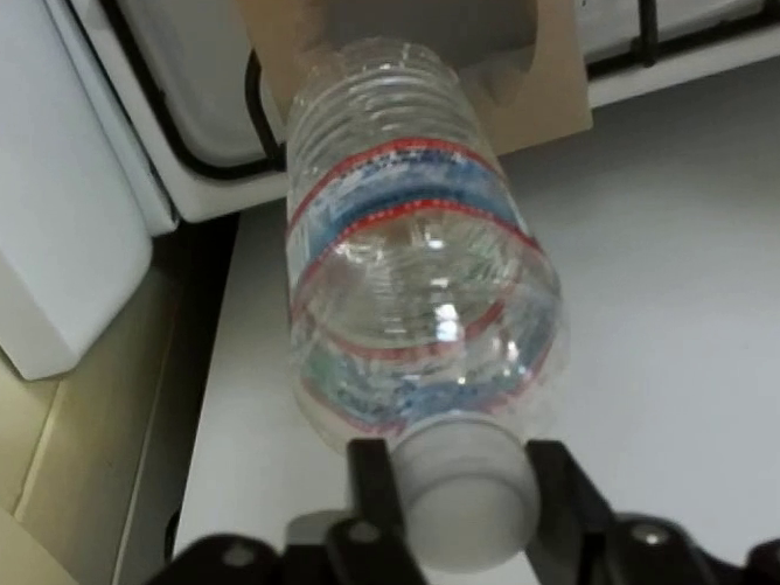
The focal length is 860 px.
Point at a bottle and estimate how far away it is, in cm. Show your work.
Pixel: (427, 325)
Edges: (290, 310), (561, 298)
Size in the image = √((561 − 290)² + (310 − 298)²) = 271 px
Actual size ≈ 6.1 cm
Distance from the camera = focal length × actual size ÷ size in the image = 860 × 6.1 ÷ 271 = 19.4 cm
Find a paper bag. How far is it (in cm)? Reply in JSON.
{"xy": [495, 27], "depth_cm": 30.1}
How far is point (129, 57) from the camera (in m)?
0.408
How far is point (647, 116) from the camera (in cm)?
46.0
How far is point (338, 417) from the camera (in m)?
0.194
